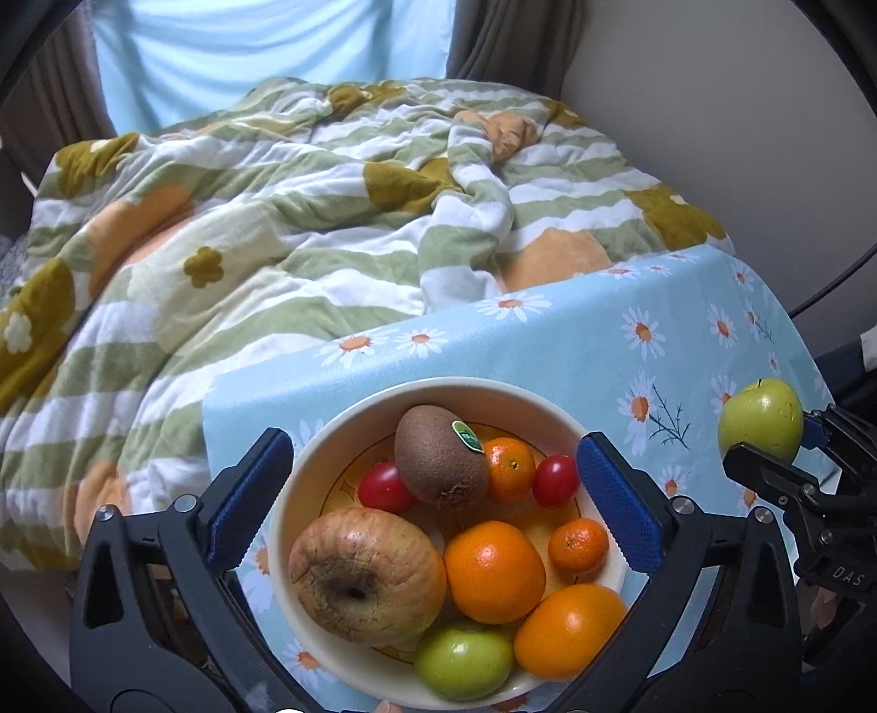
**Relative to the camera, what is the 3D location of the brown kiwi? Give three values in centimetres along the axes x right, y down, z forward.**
(0.3, 6.1, 14.3)

